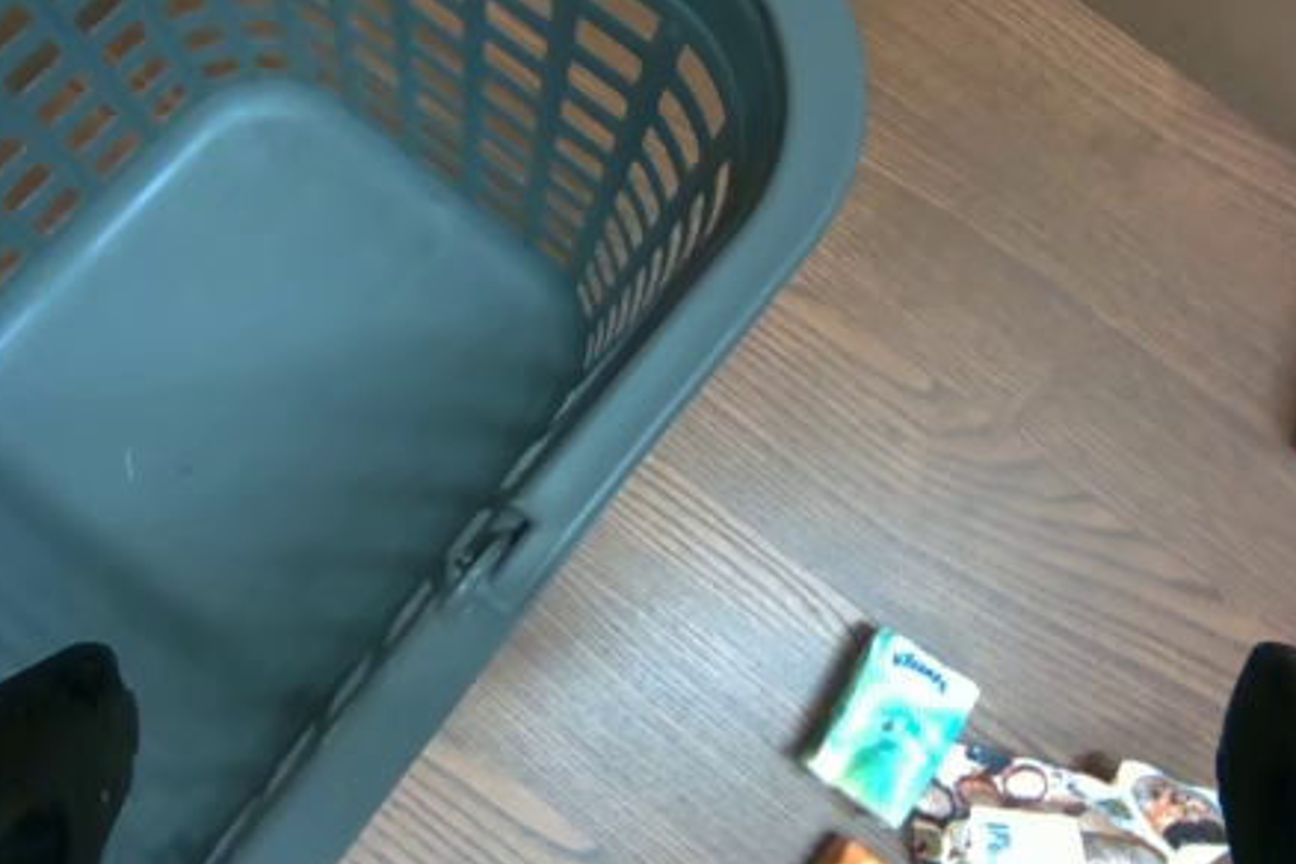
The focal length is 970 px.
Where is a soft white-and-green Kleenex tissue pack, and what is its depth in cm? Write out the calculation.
Position in the image: (903, 705)
Edge pixels: (848, 793), (933, 658)
Apparent span = sqrt((933 - 848)^2 + (793 - 658)^2) = 160 px
Actual span: about 7.4 cm
Depth = focal length * actual span / apparent span = 970 * 7.4 / 160 = 44.9 cm
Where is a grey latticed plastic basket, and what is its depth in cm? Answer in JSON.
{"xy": [258, 161], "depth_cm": 46.6}
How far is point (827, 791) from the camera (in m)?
0.457
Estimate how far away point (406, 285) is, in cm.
46.1
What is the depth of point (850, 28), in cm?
22.3
